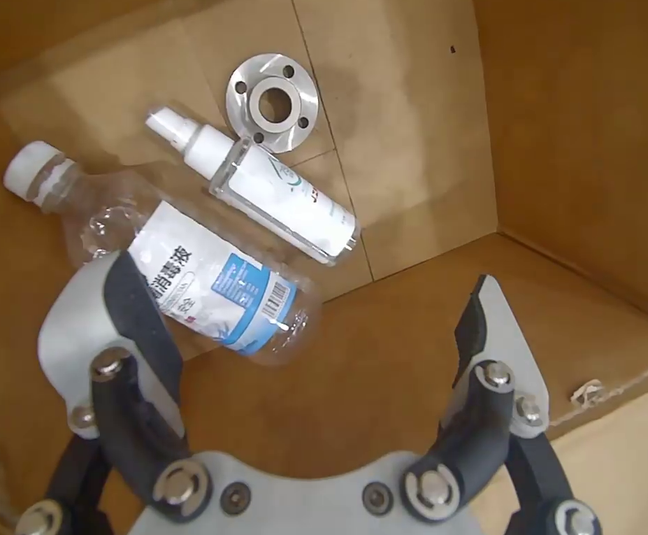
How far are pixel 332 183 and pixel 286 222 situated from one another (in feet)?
0.16

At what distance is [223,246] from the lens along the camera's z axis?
7.51 inches

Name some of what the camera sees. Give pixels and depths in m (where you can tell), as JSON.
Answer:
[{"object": "small white spray bottle", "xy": [268, 187], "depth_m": 0.201}, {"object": "clear bottle", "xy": [205, 271]}, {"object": "round metal flange", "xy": [272, 100], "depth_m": 0.204}]

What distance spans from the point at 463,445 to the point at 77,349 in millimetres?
95

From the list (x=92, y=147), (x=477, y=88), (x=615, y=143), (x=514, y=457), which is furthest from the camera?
(x=477, y=88)

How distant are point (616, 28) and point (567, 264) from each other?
130 mm

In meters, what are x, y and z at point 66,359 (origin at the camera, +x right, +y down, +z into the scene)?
(-0.067, 0.024, 0.082)

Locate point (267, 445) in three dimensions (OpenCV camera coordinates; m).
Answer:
(-0.030, 0.095, 0.176)

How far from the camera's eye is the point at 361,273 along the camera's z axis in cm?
26.4

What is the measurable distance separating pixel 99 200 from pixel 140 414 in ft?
0.47

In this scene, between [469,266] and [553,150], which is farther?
[469,266]

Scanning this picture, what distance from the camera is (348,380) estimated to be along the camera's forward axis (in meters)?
0.20

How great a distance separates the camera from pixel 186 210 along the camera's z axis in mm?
195

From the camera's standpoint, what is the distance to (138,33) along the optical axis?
0.17 metres

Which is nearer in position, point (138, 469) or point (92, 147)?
point (138, 469)

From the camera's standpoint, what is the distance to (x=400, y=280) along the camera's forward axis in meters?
0.26

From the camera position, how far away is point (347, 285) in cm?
26.6

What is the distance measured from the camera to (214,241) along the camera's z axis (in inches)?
7.42
